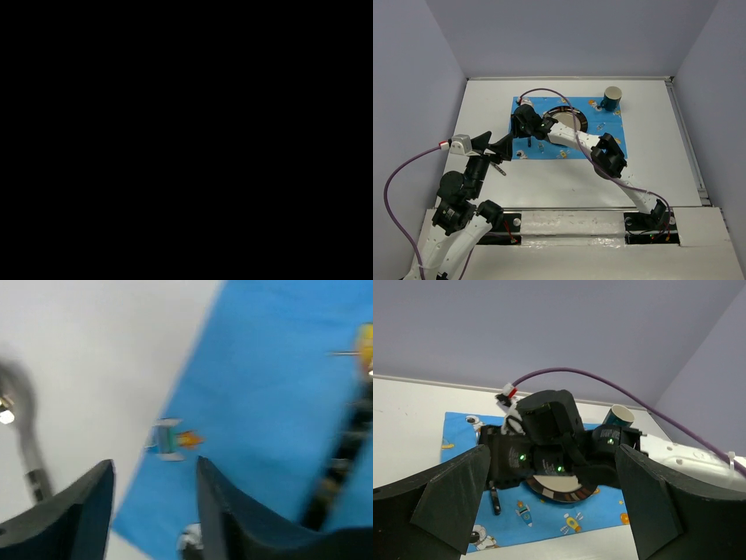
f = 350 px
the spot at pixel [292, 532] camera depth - 7.4 centimeters.
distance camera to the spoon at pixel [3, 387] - 26.5 centimeters.
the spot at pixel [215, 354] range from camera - 20.4 centimeters.
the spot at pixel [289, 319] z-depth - 18.5 centimeters.
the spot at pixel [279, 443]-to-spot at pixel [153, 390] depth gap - 3.4 centimeters.
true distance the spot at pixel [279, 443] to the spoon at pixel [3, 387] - 21.1 centimeters.
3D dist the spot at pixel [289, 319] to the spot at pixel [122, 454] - 13.4 centimeters.
